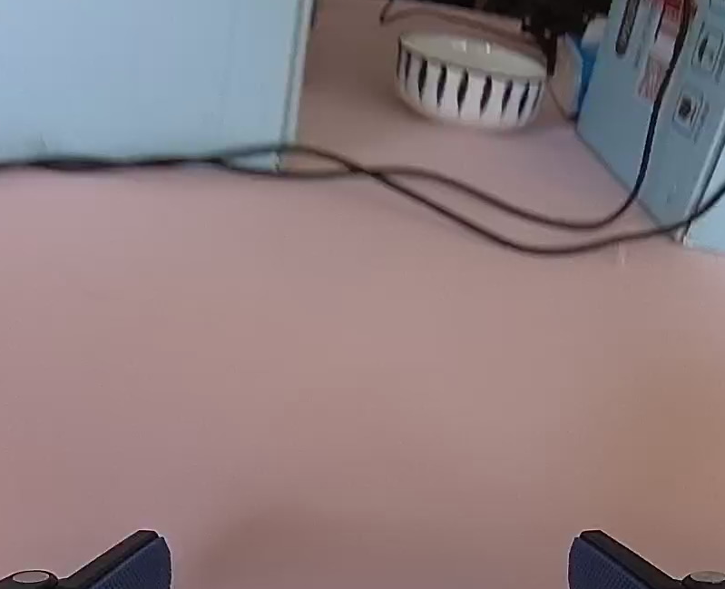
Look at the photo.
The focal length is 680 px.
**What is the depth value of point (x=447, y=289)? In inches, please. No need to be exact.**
~11 inches

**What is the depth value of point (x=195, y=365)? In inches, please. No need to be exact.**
~9 inches

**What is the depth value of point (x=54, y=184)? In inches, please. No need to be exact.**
~13 inches

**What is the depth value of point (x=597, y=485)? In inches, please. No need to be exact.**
~8 inches

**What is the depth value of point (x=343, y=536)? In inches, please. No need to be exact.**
~7 inches

